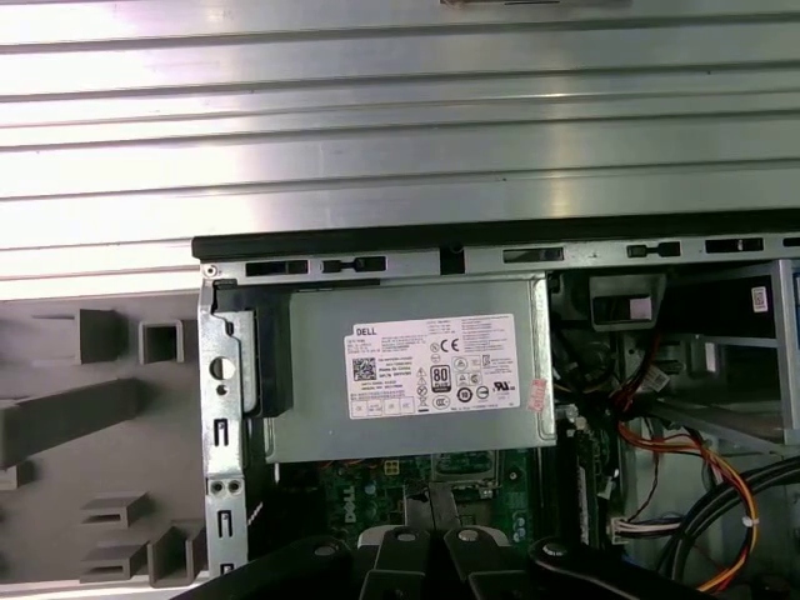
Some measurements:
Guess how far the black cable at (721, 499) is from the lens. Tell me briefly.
The black cable at (721, 499) sits about 0.295m away.
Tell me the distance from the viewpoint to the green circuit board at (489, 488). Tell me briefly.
I'd estimate 0.360m.
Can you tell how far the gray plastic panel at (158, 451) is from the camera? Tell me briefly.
Approximately 0.369m.
